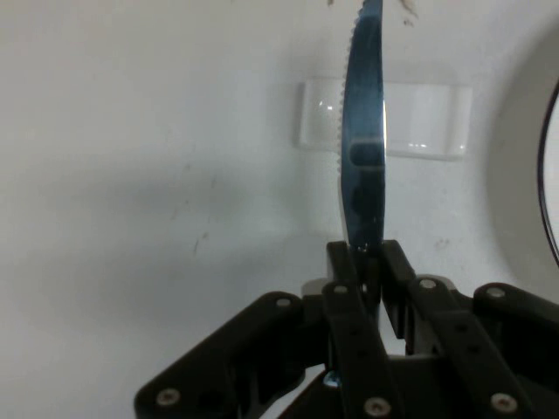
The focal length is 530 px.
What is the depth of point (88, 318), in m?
0.279
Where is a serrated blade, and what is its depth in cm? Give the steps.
Location: (362, 147)
Edges: (341, 126), (384, 126)
Size in pixels = 384 - 341 = 43 px
True size: about 1.4 cm
Depth = focal length * true size / size in pixels = 530 * 1.4 / 43 = 17.3 cm
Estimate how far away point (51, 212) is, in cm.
28.1
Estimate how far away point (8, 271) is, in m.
0.285
